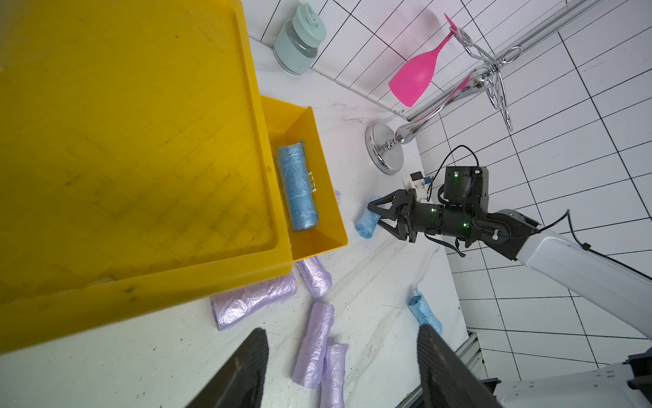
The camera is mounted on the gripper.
Seen from the camera, the blue roll at pixel (290, 156) lies at a depth of 30.1 centimetres.
To center the blue roll at pixel (290, 156) on the tool axis, the gripper moves 6.1 centimetres to the left and 0.5 centimetres up.
